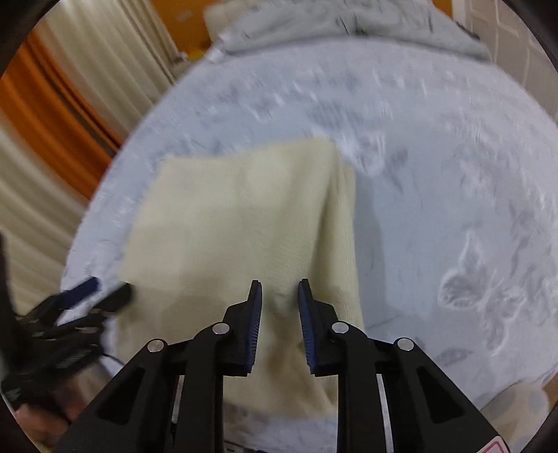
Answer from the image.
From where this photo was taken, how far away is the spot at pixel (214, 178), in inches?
9.4 inches
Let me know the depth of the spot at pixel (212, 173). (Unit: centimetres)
24.5 centimetres
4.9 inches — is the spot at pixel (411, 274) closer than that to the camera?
no
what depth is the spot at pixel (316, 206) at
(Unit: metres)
0.178 metres
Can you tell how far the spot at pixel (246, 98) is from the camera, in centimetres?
46.2 centimetres
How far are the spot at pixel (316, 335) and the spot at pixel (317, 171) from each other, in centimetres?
15.4 centimetres
